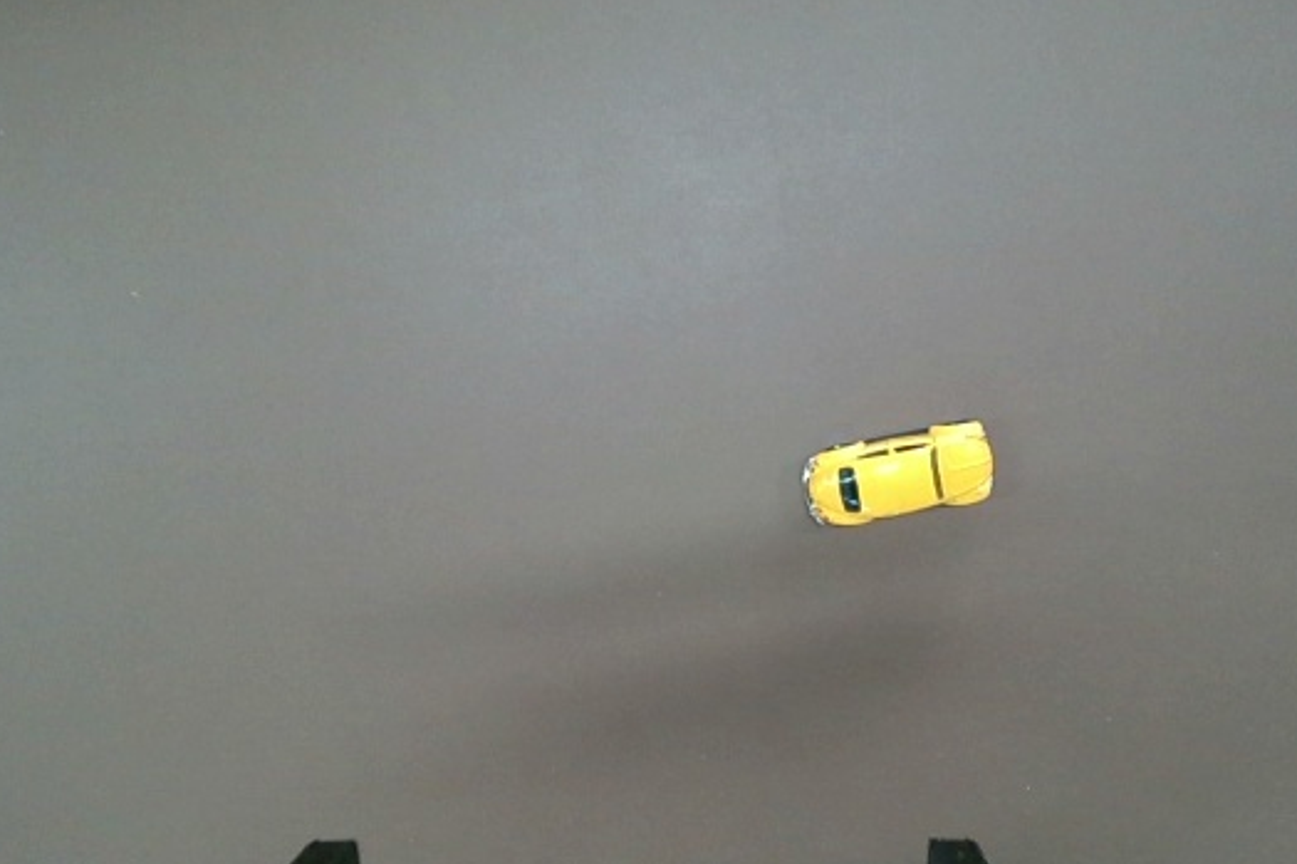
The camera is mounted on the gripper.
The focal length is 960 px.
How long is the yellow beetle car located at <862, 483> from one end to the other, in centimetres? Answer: 10.6
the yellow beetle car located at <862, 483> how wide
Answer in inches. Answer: 1.7
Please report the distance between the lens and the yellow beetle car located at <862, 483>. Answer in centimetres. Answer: 53.6
